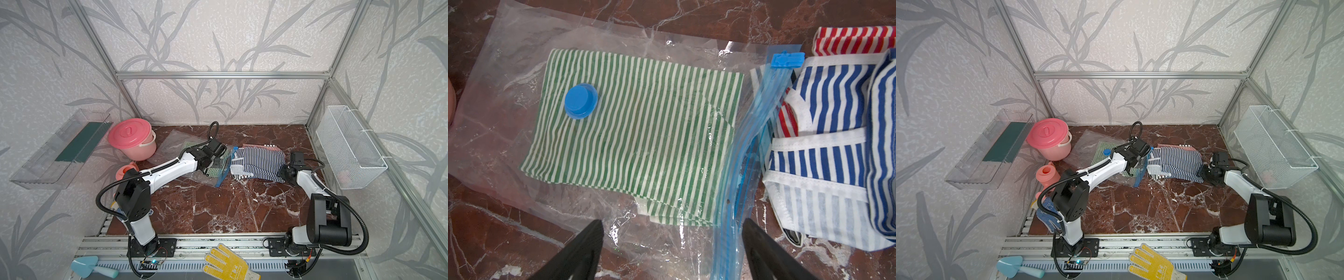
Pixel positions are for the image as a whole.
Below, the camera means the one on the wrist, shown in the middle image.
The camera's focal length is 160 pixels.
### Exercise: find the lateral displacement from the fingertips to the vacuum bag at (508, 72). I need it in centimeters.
Left 27.8 centimeters.

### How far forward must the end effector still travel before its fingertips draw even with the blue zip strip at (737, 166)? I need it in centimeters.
10.0 centimeters.

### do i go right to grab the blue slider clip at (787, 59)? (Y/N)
Y.

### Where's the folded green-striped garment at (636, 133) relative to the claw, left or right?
Left.

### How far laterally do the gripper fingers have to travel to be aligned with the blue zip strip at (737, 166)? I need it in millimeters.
Right 85 millimeters.

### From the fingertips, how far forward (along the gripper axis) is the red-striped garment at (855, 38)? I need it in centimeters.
14.2 centimeters.

